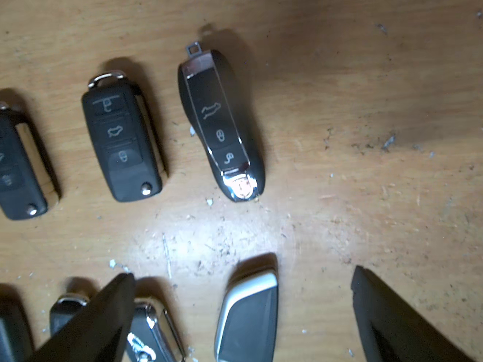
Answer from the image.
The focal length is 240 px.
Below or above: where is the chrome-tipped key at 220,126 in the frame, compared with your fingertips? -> above
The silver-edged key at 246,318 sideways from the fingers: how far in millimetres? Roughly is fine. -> 5 mm right
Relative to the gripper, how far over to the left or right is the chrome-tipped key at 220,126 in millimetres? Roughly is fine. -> 10 mm left
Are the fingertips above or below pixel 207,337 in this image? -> above
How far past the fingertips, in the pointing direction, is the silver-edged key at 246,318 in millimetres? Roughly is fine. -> roughly 29 mm
